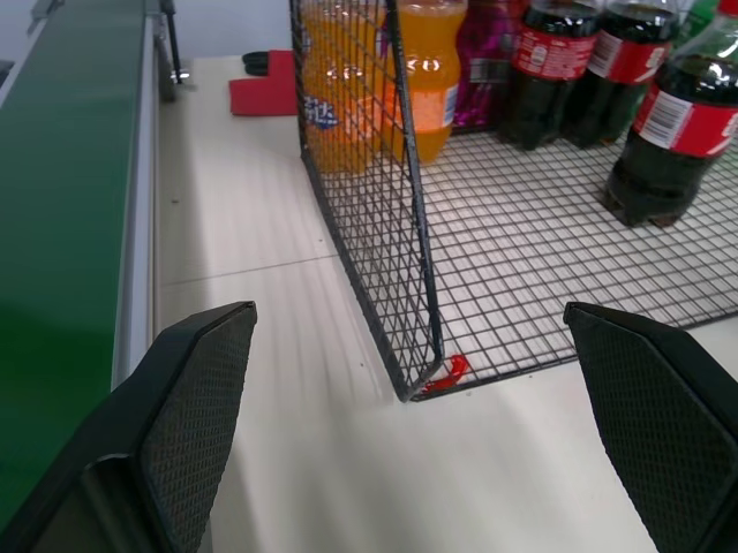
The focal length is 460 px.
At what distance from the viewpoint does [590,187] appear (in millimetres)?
387

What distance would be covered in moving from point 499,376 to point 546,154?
257mm

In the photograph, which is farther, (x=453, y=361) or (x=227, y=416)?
(x=453, y=361)

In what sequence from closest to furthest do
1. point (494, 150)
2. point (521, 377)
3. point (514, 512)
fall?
point (514, 512) < point (521, 377) < point (494, 150)

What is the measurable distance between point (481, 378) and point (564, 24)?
28.1 cm

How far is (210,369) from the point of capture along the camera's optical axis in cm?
7.7

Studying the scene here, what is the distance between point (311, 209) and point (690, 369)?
0.307 m

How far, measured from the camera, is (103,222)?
0.677ft

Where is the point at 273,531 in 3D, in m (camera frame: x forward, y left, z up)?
(0.191, 0.040, -0.107)

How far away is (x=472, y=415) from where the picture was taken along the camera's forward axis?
232 millimetres

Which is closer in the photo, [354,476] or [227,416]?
[227,416]

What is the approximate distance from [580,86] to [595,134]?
0.047 metres

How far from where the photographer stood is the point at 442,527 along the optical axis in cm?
19.4

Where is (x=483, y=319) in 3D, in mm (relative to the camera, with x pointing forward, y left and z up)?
(276, -70, -25)

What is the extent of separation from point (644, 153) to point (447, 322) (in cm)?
18.9

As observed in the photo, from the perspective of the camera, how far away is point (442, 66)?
0.339 metres

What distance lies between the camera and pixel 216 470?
0.077 metres

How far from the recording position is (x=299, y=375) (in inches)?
9.71

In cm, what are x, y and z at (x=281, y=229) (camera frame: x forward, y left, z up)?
(33.3, 6.3, 3.5)

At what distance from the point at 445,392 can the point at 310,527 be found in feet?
0.305

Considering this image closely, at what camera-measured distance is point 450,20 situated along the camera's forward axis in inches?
12.71

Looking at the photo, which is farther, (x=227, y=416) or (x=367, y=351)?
(x=367, y=351)

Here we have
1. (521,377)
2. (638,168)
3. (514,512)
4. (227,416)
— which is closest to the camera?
(227,416)
